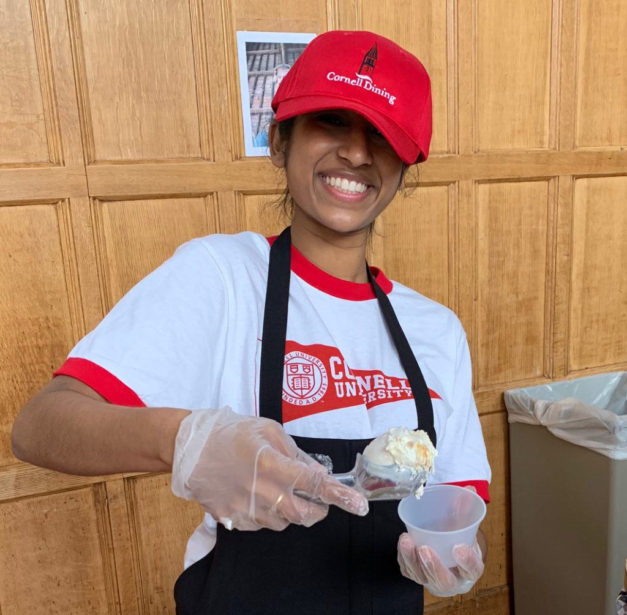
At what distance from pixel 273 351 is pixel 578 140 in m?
1.67

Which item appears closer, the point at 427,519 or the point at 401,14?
the point at 427,519

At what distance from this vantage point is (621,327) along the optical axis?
91.0 inches

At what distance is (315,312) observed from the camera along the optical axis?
3.47 feet

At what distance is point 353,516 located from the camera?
1.00m

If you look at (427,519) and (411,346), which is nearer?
(427,519)

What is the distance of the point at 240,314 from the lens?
0.97 meters

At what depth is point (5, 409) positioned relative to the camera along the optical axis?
155 centimetres

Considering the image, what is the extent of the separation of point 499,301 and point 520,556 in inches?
36.5

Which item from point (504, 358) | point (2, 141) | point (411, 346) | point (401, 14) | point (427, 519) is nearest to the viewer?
point (427, 519)

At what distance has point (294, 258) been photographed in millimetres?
1120

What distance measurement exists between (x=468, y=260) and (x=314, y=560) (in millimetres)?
1320

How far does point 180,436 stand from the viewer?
0.63m

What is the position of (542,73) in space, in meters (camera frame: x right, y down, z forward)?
(0.78, -0.79, 2.02)

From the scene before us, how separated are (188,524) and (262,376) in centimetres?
100

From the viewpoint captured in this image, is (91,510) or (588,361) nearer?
(91,510)

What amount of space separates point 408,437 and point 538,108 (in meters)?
1.65

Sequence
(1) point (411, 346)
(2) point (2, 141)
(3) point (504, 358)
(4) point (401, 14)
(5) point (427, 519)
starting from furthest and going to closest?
1. (3) point (504, 358)
2. (4) point (401, 14)
3. (2) point (2, 141)
4. (1) point (411, 346)
5. (5) point (427, 519)

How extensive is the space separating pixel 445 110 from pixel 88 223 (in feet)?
3.79

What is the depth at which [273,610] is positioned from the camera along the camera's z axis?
0.93 metres

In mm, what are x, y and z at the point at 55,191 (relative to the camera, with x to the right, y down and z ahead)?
(-662, -297, 1523)

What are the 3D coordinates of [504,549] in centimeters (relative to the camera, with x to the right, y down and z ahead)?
(72, 91, 223)

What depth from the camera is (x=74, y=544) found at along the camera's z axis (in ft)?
5.44
